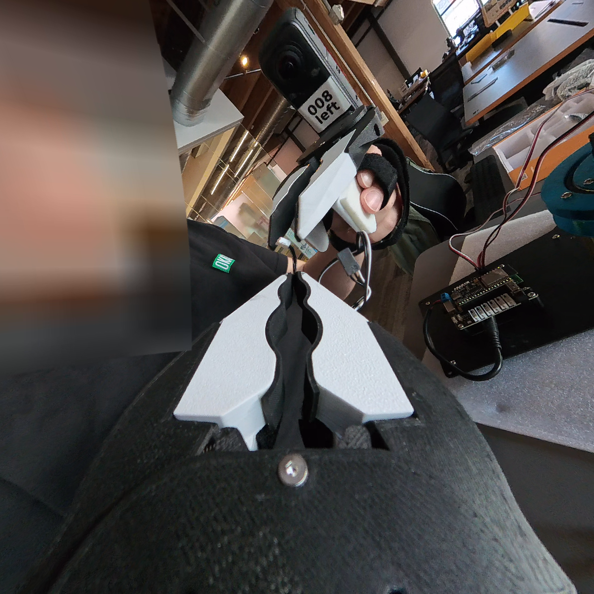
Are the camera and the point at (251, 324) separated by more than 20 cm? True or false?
False.
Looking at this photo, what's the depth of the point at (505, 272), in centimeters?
Estimated at 23.9 cm.
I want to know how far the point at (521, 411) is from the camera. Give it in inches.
Around 7.6 in.
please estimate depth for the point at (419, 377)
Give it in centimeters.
It's roughly 7.4 cm from the lens.
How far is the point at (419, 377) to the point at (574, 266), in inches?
Roughly 10.8 in.
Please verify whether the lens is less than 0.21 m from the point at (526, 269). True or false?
False.
